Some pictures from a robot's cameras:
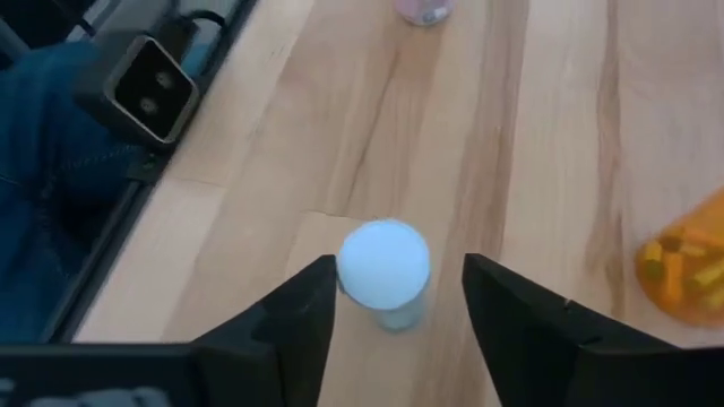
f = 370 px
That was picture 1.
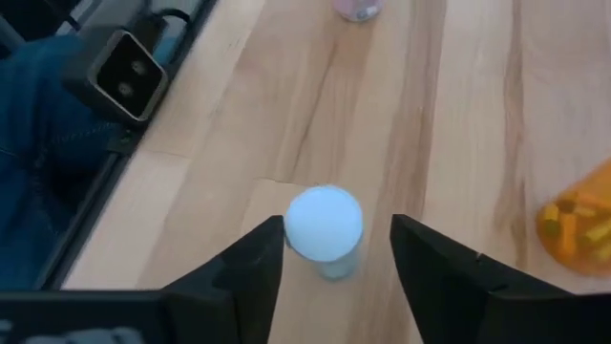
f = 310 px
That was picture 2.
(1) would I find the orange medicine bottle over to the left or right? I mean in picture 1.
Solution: right
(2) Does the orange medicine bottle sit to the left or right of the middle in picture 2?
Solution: right
